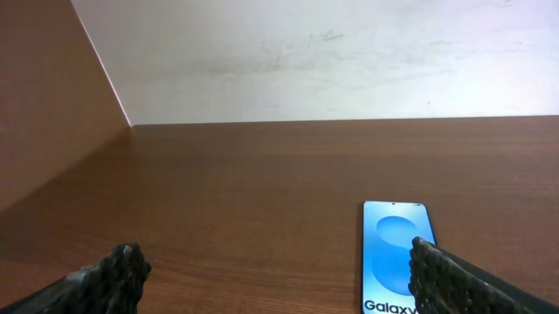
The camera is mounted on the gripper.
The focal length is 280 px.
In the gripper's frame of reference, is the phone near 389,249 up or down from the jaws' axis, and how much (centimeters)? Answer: You'd move 14.1 cm down.
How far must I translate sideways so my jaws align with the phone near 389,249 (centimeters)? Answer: Close to 11.4 cm right.
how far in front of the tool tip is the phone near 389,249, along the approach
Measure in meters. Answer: 0.151 m along the approach axis.
